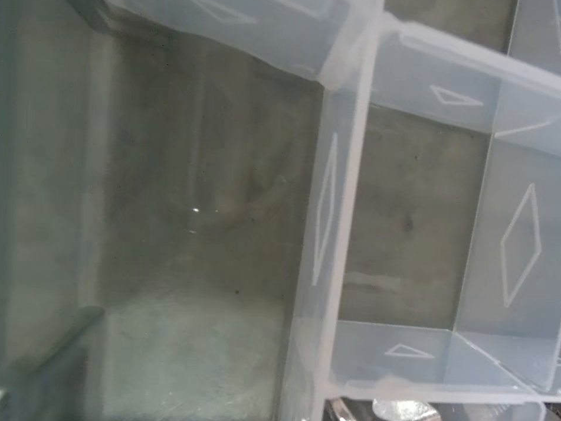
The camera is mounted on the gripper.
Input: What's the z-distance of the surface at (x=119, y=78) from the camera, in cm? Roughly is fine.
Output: 13
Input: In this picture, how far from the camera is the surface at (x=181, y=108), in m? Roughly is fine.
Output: 0.13
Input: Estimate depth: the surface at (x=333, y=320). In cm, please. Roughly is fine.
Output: 8
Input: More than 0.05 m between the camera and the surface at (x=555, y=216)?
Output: Yes.
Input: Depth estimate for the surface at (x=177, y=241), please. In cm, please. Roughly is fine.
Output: 14
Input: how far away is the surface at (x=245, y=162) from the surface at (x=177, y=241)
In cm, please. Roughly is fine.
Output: 3
